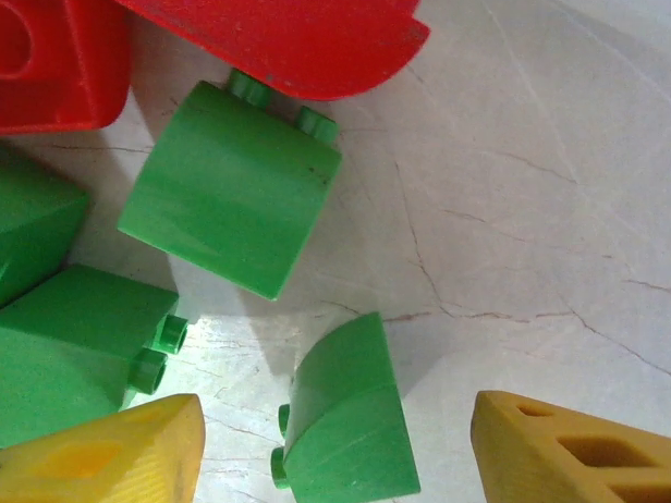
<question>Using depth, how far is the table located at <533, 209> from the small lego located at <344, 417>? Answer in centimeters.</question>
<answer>6.8 centimeters</answer>
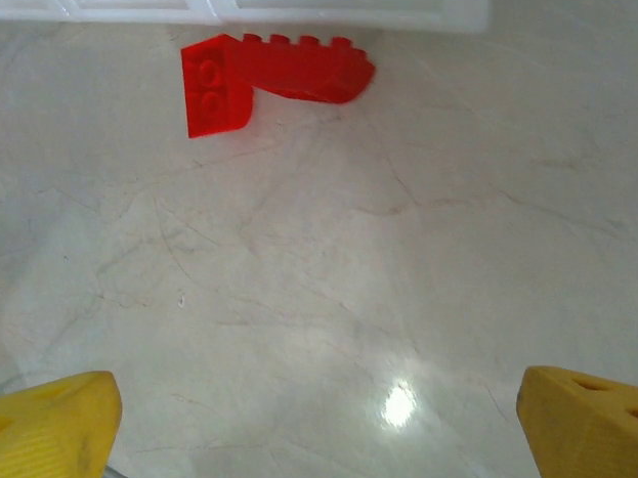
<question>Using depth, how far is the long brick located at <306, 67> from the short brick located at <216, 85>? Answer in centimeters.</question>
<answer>6.1 centimeters</answer>
